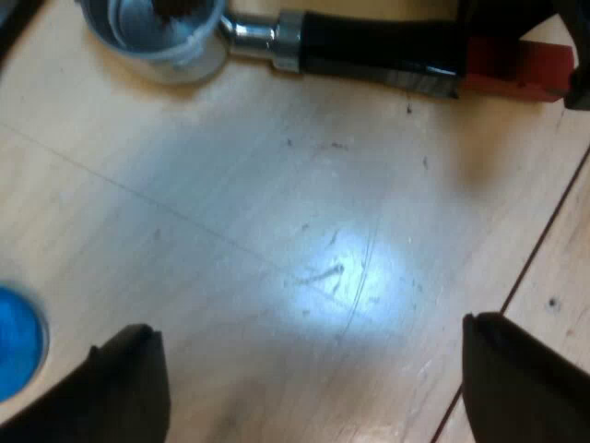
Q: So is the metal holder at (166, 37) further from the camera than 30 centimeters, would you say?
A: Nope
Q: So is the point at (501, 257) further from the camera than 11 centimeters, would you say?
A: Yep
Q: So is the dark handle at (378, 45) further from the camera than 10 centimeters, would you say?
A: Yep
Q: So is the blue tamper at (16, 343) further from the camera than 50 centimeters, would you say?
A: Nope
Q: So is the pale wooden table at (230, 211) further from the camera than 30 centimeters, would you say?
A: Nope
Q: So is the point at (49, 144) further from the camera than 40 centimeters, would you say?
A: Nope
